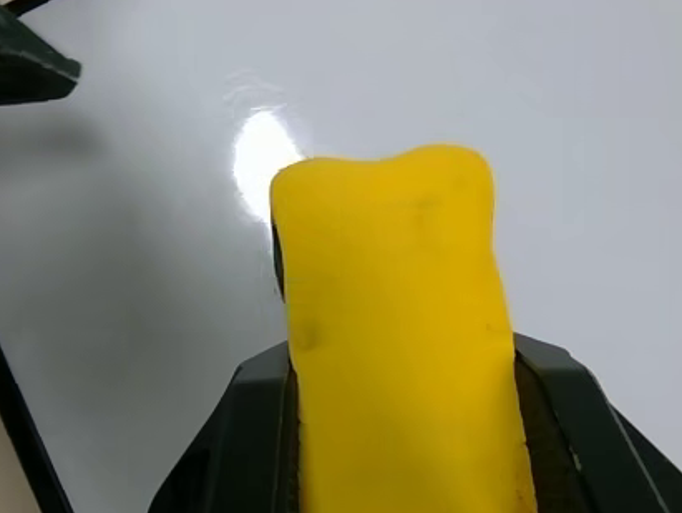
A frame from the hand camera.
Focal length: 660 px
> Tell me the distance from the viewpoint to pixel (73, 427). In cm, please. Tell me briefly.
10.2 centimeters, roughly.
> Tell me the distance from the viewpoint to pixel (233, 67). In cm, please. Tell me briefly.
13.3 centimeters, roughly.
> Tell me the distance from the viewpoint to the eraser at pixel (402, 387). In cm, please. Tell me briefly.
7.8 centimeters, roughly.
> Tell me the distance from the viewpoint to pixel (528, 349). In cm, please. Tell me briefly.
8.8 centimeters, roughly.
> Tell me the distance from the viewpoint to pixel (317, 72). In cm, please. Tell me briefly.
13.3 centimeters, roughly.
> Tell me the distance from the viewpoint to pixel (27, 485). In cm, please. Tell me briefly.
10.0 centimeters, roughly.
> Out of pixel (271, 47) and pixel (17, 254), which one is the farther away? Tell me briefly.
pixel (271, 47)
